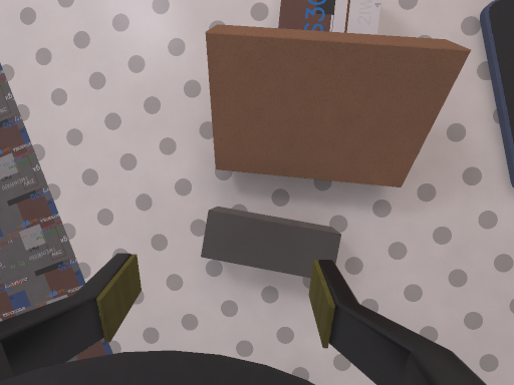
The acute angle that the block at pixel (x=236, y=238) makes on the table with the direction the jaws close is 8°.
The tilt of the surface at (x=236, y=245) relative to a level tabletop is 0°.
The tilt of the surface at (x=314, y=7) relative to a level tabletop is 0°.
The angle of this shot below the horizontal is 86°.
